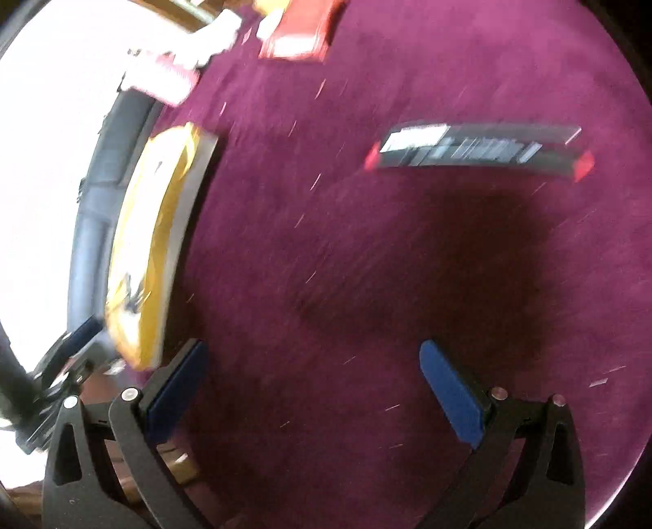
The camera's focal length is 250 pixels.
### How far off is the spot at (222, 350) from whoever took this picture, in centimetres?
21.3 cm

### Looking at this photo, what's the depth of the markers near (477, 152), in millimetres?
118 mm

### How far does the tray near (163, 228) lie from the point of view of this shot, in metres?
0.228 m

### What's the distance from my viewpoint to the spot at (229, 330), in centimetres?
21.0 cm

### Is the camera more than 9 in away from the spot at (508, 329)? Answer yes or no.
no

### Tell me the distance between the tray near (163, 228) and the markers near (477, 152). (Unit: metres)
0.282 m

